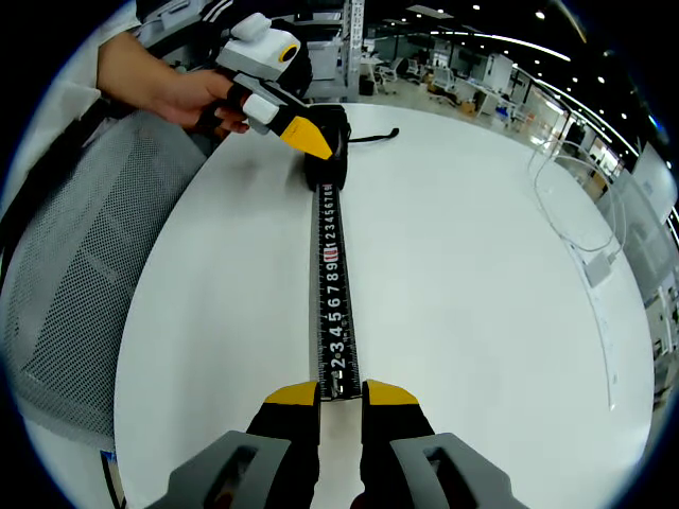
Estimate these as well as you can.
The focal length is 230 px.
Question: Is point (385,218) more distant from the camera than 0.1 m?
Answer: Yes

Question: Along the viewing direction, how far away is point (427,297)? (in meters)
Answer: 0.170 m or so.

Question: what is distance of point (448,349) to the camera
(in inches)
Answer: Roughly 5.8 in.

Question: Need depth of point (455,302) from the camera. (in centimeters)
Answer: Close to 16.8 cm.

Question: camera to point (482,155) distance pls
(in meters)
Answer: Roughly 0.335 m from the viewpoint.

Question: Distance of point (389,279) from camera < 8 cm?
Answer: No

